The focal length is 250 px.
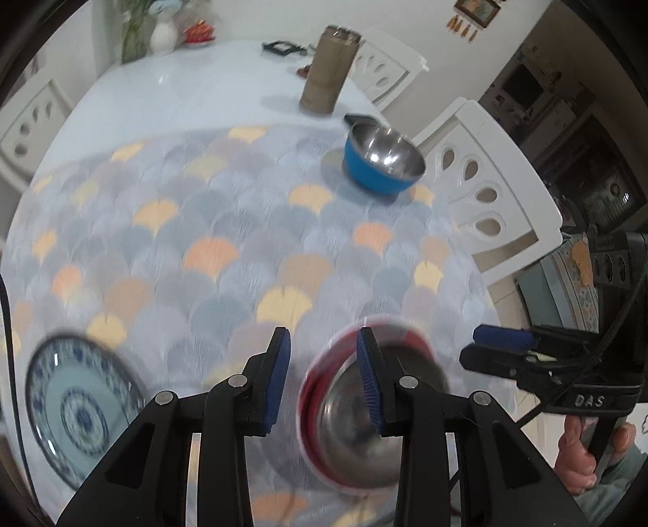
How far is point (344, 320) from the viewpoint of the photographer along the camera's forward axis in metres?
0.248

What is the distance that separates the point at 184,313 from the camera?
204 mm

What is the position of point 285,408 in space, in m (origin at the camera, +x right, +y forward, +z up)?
(-0.032, 0.197, -0.123)

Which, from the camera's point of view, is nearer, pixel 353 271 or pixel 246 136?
pixel 353 271

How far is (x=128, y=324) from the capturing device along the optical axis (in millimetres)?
180

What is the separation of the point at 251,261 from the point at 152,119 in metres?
0.346

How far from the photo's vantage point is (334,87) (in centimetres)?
35.0

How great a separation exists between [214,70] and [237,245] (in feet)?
1.714

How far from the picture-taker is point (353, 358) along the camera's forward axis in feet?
0.499

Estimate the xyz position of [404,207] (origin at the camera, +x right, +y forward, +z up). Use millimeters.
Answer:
(123, 346, 95)

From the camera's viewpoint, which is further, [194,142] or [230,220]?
[194,142]

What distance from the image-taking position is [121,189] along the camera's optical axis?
8.99 inches

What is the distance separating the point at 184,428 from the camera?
0.063 metres

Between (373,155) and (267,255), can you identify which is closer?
(267,255)

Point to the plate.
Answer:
(77,405)

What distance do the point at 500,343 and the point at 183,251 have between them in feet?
1.000

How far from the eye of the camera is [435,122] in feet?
1.449

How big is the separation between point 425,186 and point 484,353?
332 mm
